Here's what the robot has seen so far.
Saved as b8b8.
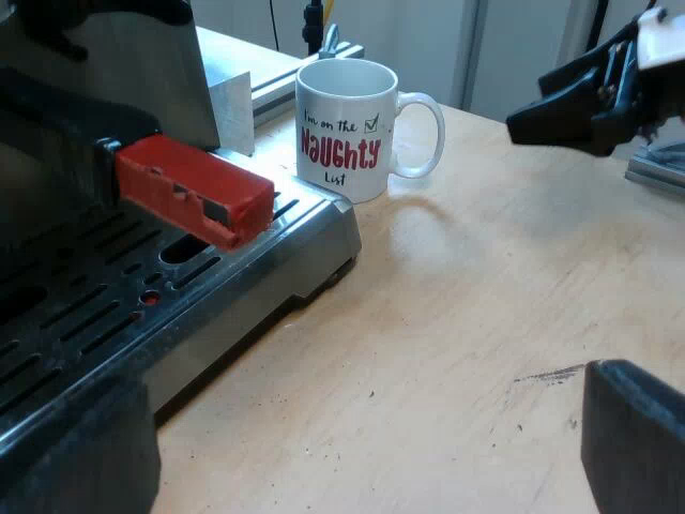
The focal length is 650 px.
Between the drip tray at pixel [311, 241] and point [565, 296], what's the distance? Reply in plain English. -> The segment joining the drip tray at pixel [311, 241] and point [565, 296] has a length of 18.7 centimetres.
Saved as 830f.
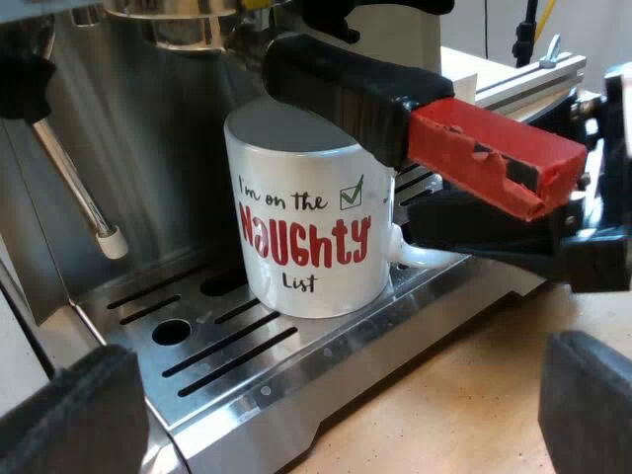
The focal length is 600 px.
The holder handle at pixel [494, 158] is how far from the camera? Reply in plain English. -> The range from the camera to the holder handle at pixel [494, 158] is 15.7 centimetres.
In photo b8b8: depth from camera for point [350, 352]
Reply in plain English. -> Point [350, 352] is at a depth of 40.5 centimetres.
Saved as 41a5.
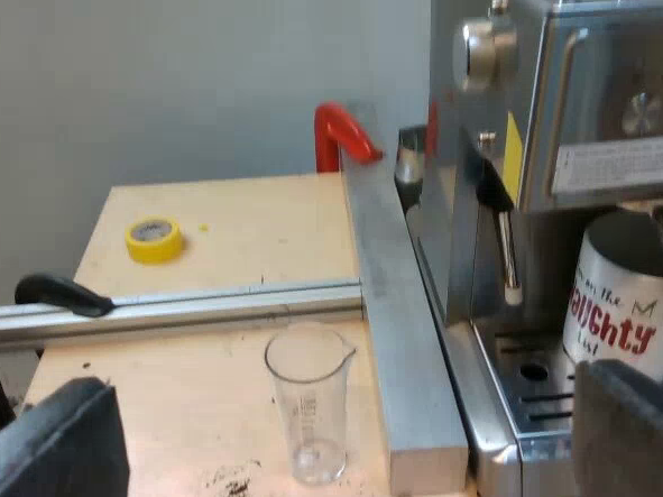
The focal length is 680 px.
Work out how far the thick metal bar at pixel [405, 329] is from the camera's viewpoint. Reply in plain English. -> Looking through the camera, the thick metal bar at pixel [405, 329] is about 52.9 centimetres away.
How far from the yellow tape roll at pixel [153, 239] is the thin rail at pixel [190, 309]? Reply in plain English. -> distance from the thin rail at pixel [190, 309] to the yellow tape roll at pixel [153, 239] is roughly 12.9 centimetres
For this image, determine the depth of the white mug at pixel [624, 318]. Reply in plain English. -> In camera coordinates, the white mug at pixel [624, 318] has a depth of 43.2 centimetres.
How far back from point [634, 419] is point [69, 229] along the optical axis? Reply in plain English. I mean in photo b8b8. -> Point [69, 229] is farther from the camera than point [634, 419] by 30.3 centimetres.
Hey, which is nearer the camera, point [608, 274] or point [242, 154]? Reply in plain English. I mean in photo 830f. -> When point [608, 274] and point [242, 154] are compared by distance to the camera, the closer is point [608, 274].
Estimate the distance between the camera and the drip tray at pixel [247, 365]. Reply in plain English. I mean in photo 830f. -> The drip tray at pixel [247, 365] sits 28.8 centimetres from the camera.
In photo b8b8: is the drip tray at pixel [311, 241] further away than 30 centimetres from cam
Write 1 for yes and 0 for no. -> 1
